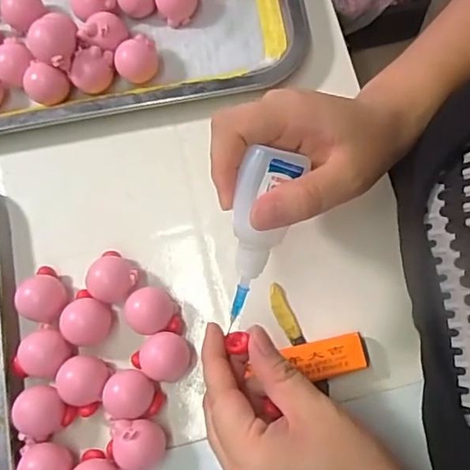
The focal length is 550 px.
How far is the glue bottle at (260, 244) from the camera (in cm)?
28.1
